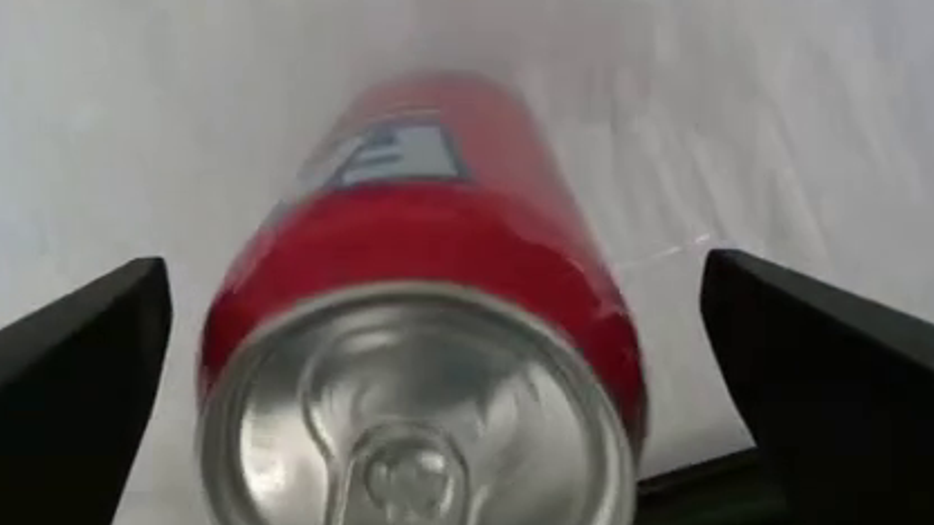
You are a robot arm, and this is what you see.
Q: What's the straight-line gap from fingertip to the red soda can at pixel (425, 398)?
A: I estimate 2.7 cm.
